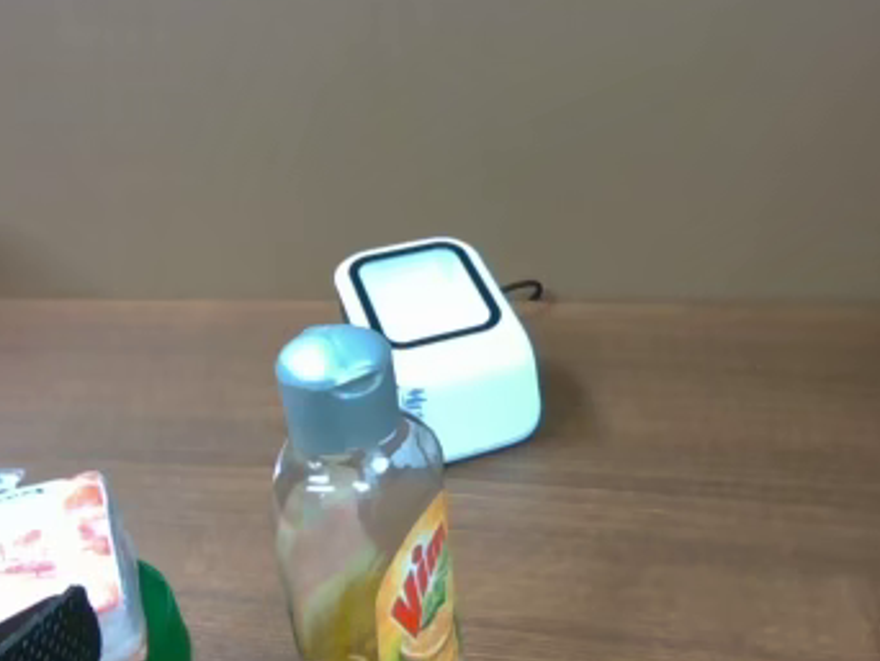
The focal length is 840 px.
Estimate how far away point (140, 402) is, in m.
0.548
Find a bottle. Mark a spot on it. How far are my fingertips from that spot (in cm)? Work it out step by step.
Where the fingertips would meet: pixel (499, 639), depth: about 9.5 cm
Bottle: pixel (364, 543), depth: about 22.8 cm
Ahead = object depth - fingertip depth = 22.8 - 9.5 = 13.3 cm
Right of the fingertips: about -3.7 cm
Down from the fingertips: about 2.3 cm
Straight-line distance = sqrt(ahead^2 + right^2 + down^2) = sqrt(13.3^2 + (-3.7)^2 + 2.3^2) = 14.0 cm
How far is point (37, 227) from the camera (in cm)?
70.1
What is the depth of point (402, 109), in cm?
59.4
